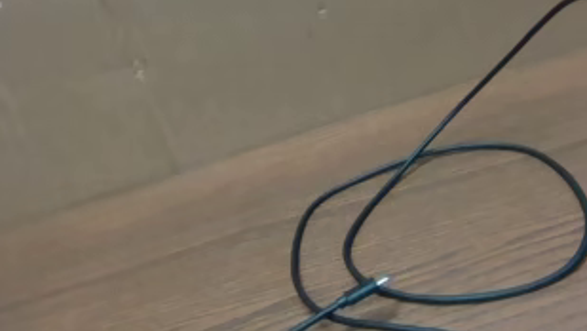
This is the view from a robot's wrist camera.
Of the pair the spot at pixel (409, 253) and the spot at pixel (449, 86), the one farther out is the spot at pixel (449, 86).
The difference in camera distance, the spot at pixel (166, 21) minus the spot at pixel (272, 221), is 87 millimetres.
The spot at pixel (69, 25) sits 591 millimetres from the camera.
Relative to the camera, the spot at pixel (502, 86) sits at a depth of 574 millimetres.
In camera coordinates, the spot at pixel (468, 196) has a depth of 442 millimetres.
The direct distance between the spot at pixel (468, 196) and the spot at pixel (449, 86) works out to 201 millimetres.
